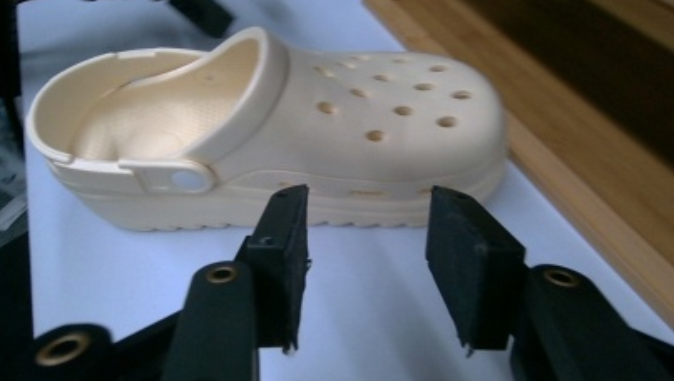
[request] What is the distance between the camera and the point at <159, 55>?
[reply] From the lens, the point at <159, 55> is about 20.8 cm away.
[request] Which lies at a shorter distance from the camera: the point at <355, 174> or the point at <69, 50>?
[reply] Of the point at <355, 174> and the point at <69, 50>, the one in front from the camera's view is the point at <355, 174>.
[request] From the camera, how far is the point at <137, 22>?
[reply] The depth of the point at <137, 22> is 35.9 cm.
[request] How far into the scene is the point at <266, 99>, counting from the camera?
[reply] The point at <266, 99> lies at roughly 15.6 cm from the camera.
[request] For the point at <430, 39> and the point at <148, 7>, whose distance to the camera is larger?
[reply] Between the point at <148, 7> and the point at <430, 39>, the one that lies farther from the camera is the point at <148, 7>.
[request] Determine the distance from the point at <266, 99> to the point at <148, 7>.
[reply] A straight line from the point at <266, 99> to the point at <148, 7> would be 31.2 cm long.
